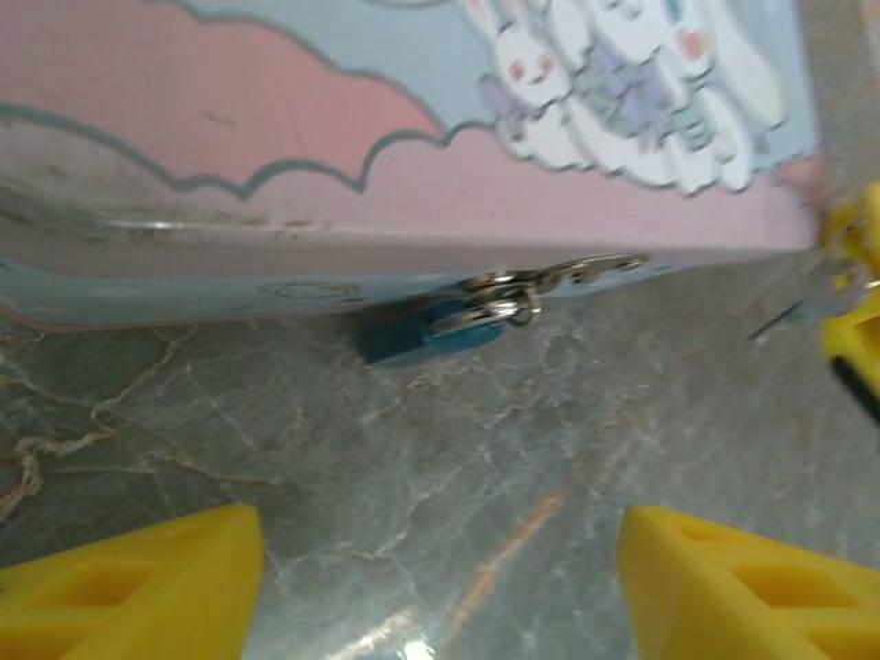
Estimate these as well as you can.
Q1. Tell me the distance from the viewpoint to the padlock at x=411, y=337. [mm] Reply in plain English.
A1. About 116 mm from the camera.

Q2. Work out how much the end effector should move sideways and vertically to point at the small grey key at x=814, y=293. [mm] Reply in plain English.
A2. Slide 91 mm right and 23 mm up.

Q3. What's the sideways correction so the jaws line up with the pale blue cartoon tin at x=274, y=125 (mm)? Reply in plain English.
A3. From here, 15 mm left.

Q4. What is the lateral distance, with direction, from the gripper tips to the padlock at x=411, y=337 (mm)? Reply in plain English.
A4. Looks like 6 mm left.

